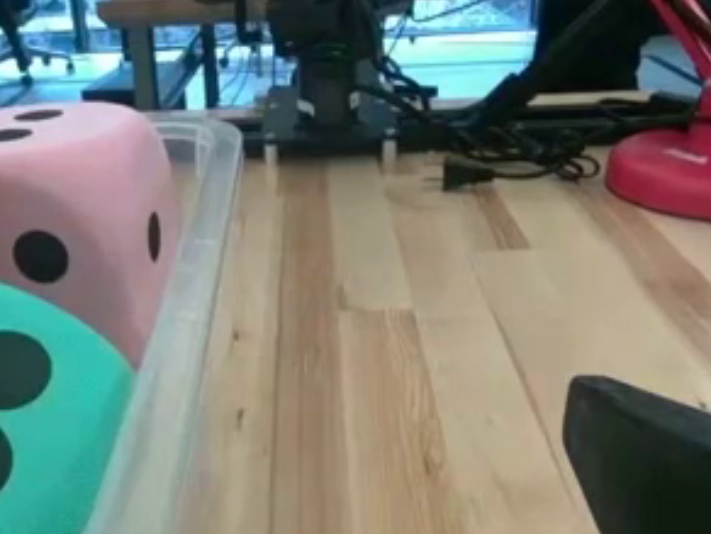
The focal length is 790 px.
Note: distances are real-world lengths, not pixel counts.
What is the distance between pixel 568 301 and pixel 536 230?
0.10 meters

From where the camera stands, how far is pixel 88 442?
0.13 m

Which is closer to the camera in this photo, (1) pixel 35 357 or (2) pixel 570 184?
(1) pixel 35 357

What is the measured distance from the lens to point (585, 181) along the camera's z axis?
0.67 meters

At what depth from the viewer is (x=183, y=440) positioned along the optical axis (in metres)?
0.13

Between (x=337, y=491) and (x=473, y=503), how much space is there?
2.17 inches

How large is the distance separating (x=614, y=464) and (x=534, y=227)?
0.49m

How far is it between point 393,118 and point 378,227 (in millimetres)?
192

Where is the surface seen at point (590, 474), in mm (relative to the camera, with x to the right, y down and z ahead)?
(30, 27, 109)

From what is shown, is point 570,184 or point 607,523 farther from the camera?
point 570,184

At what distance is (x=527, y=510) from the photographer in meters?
0.33

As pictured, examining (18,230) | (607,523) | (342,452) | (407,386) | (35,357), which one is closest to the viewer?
(607,523)

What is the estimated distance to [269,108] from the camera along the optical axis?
778 mm

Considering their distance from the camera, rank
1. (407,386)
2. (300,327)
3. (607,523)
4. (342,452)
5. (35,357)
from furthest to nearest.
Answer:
(300,327) → (407,386) → (342,452) → (35,357) → (607,523)

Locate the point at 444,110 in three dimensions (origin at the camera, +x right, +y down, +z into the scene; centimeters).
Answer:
(8.2, -15.2, 79.5)

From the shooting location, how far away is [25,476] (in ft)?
0.41

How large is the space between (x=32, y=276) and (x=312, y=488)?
0.16 meters

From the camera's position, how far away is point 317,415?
38.2 centimetres

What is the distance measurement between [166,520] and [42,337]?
0.05 meters

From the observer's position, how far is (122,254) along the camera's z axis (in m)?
0.24

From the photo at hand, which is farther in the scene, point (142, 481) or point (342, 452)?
point (342, 452)

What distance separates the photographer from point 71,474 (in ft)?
0.42

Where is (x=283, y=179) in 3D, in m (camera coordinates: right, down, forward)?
(-0.064, -0.076, 0.686)
